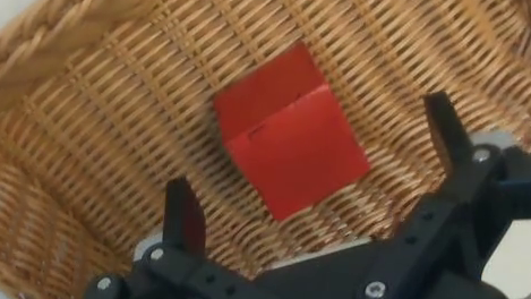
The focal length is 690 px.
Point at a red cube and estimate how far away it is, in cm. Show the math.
Pixel: (288, 137)
Opposite edges: (252, 73), (324, 197)
Span in pixels = sqrt((324 - 252)**2 + (197 - 73)**2) = 143 px
Physical span ~ 6.7 cm
Depth = focal length * physical span / span in pixels = 690 * 6.7 / 143 = 32.3 cm
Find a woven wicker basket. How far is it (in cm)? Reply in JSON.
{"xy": [39, 152], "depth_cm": 34.1}
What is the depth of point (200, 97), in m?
0.34
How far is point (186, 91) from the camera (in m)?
0.33
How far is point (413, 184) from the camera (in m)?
0.35
